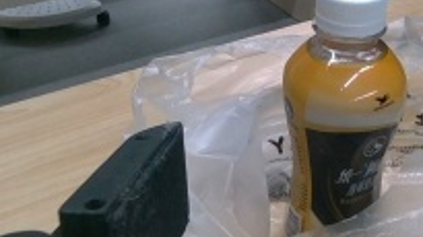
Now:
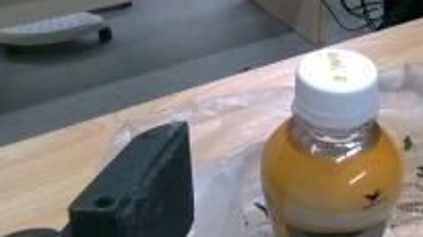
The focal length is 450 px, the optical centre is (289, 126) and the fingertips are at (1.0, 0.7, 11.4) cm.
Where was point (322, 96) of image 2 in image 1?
[340, 7]
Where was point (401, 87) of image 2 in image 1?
[402, 37]
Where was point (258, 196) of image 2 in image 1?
[272, 133]
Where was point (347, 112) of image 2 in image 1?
[362, 21]
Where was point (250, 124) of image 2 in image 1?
[264, 71]
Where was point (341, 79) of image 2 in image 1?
out of view
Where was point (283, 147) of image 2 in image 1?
[304, 61]
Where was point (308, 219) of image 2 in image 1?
[325, 120]
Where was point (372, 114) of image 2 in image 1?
[383, 26]
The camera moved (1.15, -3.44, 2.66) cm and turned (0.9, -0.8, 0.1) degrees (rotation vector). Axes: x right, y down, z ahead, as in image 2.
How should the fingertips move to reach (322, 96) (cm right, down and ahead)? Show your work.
In image 1: (340, 7)
Lens distortion: small
Corrected for the turn = (340, 7) rotated by (-0.9, 0.8, -0.1) degrees = (346, 14)
Parallax in y = 14 − 96 = -82 px
Pixels from centre = 14 − 126 = -112 px
Depth = (focal length × move down − pixels from centre × move ahead) ÷ parallax = (450 × (-3.44) − (-112) × 2.66) ÷ (-82) = (-1548 − (-297.92)) ÷ (-82) = -1250.08 ÷ (-82) = 15.2 cm
Right of the camera = (x − centre x) × depth ÷ focal length = (322 − 289) × 15.2 ÷ 450 = 1.1 cm
Down from the camera = (y − centre y) × depth ÷ focal length = (96 − 126) × 15.2 ÷ 450 = -1.0 cm
Offset = (right, down, depth) − fingertips = (1.1, -1.0, 15.2) − (1.0, 0.7, 11.4) = (0.1, -1.7, 3.8) cm
Would closing now pinch that exact spot? no
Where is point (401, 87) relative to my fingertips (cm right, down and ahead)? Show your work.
In image 1: (402, 37)
Lens distortion: small
Corrected for the turn = (402, 37) rotated by (-0.9, 0.8, -0.1) degrees = (408, 44)
Parallax in y = 44 − 87 = -43 px
Pixels from centre = 44 − 126 = -82 px
Depth = (focal length × move down − pixels from centre × move ahead) ÷ parallax = (450 × (-3.44) − (-82) × 2.66) ÷ (-43) = (-1548 − (-218.12)) ÷ (-43) = -1329.88 ÷ (-43) = 30.9 cm
Right of the camera = (x − centre x) × depth ÷ focal length = (401 − 289) × 30.9 ÷ 450 = 7.7 cm
Down from the camera = (y − centre y) × depth ÷ focal length = (87 − 126) × 30.9 ÷ 450 = -2.7 cm
Offset = (right, down, depth) − fingertips = (7.7, -2.7, 30.9) − (1.0, 0.7, 11.4) = (6.7, -3.4, 19.5) cm
Would closing now pinch that exact spot? no
